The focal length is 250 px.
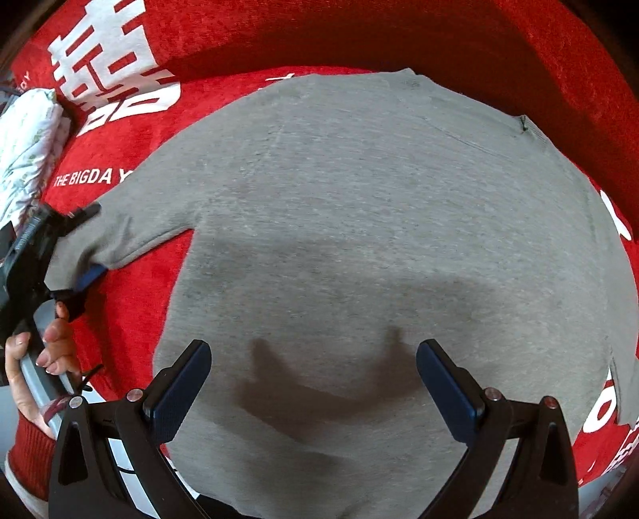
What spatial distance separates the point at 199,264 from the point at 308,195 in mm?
103

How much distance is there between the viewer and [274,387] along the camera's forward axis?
0.166m

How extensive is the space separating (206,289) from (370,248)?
13.0cm

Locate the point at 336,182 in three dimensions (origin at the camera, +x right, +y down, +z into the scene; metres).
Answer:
(0.018, -0.071, 0.186)

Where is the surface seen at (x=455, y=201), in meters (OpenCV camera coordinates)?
(0.106, -0.053, 0.159)

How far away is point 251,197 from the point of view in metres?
0.193

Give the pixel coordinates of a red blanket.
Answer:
(132, 303)

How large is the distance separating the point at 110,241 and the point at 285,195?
19.4 cm

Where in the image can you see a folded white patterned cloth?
(28,135)

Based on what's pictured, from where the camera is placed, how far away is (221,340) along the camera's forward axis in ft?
0.574

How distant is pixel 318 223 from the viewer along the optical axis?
0.601 feet

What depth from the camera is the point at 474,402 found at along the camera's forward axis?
0.061 metres

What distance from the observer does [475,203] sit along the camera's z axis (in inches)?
6.10

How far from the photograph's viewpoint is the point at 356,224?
0.588 feet

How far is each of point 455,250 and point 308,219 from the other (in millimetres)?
112

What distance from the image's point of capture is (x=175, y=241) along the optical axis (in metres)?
0.197
